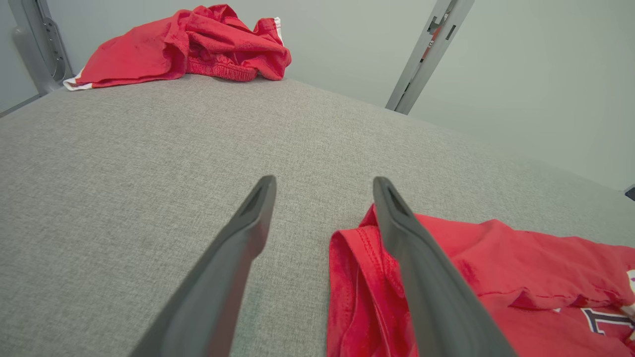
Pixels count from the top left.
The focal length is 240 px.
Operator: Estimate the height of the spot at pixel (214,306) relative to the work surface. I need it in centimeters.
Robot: It's 10.0 cm up.
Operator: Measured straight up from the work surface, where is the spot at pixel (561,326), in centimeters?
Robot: It's 0.0 cm up.
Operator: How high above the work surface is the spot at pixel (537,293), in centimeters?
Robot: It's 1.9 cm up.
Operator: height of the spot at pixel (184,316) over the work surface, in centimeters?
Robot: It's 10.1 cm up.
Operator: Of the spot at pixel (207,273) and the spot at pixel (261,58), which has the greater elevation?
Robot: It's the spot at pixel (207,273).
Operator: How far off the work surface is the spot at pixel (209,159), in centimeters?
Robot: It's 0.0 cm up.
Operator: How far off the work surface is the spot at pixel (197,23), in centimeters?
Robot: It's 4.8 cm up.
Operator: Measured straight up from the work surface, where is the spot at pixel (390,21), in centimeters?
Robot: Its height is 6.1 cm.
